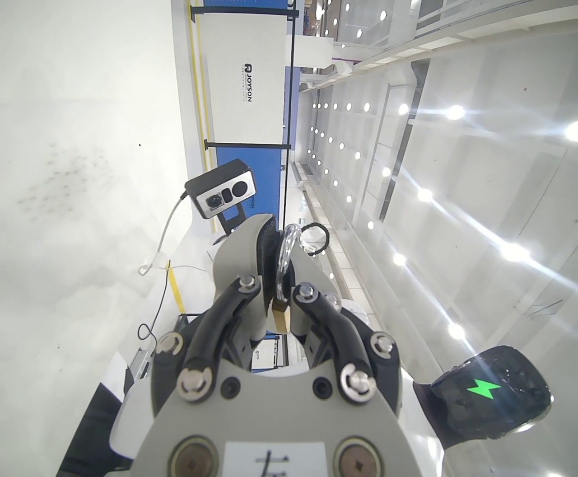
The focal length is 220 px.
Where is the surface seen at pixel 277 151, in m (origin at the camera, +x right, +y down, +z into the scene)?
(-0.054, -1.188, 2.938)

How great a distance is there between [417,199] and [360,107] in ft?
10.907

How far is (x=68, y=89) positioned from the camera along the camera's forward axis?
0.730 ft

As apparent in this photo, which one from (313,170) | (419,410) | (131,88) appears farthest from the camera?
(313,170)

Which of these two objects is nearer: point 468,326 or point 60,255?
point 60,255

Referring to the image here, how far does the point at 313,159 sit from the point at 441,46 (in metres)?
4.553

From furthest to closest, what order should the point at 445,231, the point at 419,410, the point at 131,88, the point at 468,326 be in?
the point at 445,231, the point at 468,326, the point at 419,410, the point at 131,88

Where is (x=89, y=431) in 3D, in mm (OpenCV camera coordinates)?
(-559, 564, 561)

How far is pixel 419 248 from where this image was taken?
177.72 inches

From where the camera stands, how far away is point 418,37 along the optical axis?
383.4 cm

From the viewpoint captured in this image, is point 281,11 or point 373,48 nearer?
point 281,11

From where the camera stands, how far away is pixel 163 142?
18.68 inches

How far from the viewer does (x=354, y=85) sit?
20.431ft

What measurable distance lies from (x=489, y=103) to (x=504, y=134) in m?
0.593

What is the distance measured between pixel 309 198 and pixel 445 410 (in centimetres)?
694.1

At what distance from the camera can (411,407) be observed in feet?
1.245

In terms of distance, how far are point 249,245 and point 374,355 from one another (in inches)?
2.70

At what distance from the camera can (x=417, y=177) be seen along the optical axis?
4.515 metres

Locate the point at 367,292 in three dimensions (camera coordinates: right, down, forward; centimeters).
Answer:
(238.0, 148.1, 591.9)

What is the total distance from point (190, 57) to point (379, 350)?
10.516 feet

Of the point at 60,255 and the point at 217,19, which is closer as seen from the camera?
the point at 60,255

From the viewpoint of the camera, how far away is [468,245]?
3.587 m

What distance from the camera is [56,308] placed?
0.748ft
